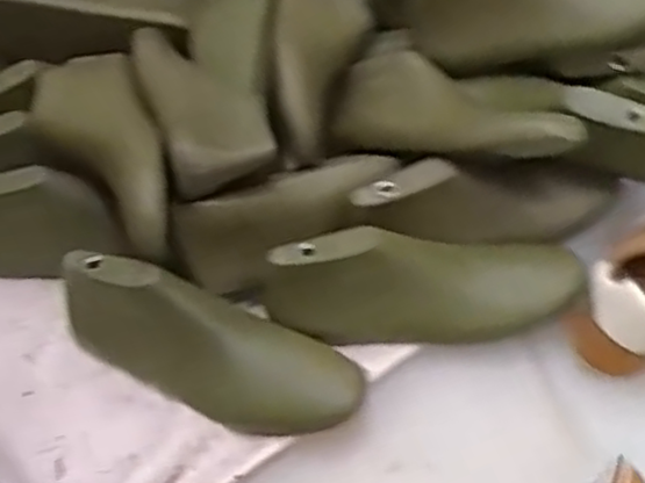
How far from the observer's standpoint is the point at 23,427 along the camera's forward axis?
70.1 cm

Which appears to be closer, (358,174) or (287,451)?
(287,451)

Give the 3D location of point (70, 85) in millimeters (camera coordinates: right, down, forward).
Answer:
(-244, -151, 806)

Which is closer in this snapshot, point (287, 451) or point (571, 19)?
point (287, 451)

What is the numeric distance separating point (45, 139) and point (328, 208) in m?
0.271

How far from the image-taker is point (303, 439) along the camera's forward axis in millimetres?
660

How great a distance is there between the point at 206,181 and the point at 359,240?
134mm

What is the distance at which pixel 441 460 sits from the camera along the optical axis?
66.5 cm

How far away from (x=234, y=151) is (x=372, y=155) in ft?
0.495

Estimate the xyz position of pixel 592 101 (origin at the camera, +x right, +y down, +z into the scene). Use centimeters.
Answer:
(23.2, -12.1, 71.0)

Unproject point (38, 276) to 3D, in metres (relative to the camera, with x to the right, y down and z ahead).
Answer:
(-0.263, 0.033, 0.774)

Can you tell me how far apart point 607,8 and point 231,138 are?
1.221 ft

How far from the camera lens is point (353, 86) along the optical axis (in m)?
0.810

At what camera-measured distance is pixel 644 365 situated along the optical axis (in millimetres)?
692

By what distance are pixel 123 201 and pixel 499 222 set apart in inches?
12.84

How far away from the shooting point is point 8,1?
2.790ft

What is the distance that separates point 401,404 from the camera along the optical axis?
680mm

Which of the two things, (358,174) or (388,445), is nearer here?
(388,445)

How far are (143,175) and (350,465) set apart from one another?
282 millimetres

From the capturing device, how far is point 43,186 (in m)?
0.726

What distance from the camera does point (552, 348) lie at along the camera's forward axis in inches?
27.11
